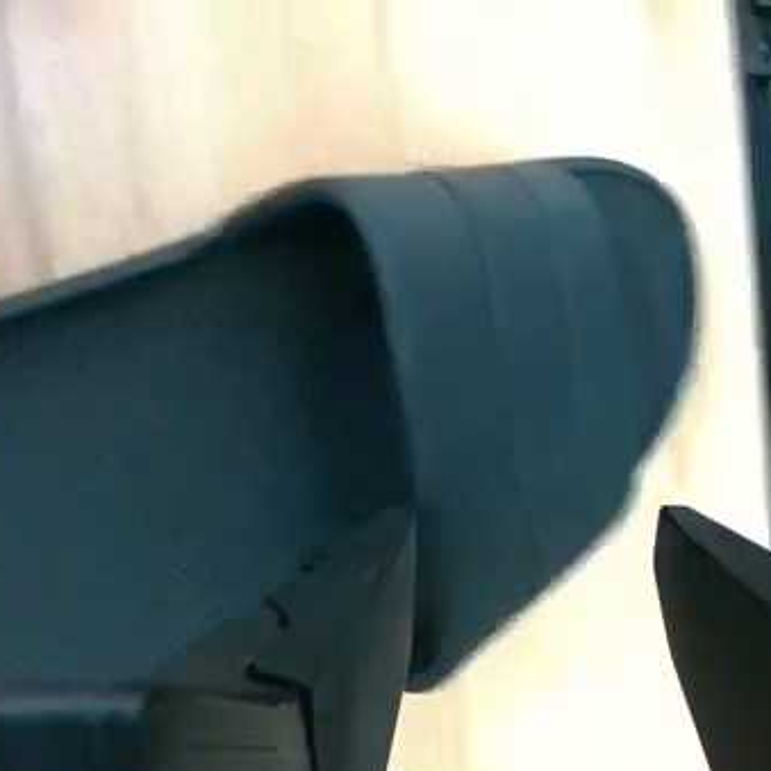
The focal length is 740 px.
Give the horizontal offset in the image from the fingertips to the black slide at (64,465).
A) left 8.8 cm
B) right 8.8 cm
A)

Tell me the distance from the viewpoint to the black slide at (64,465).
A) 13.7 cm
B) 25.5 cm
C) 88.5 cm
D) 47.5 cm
A)

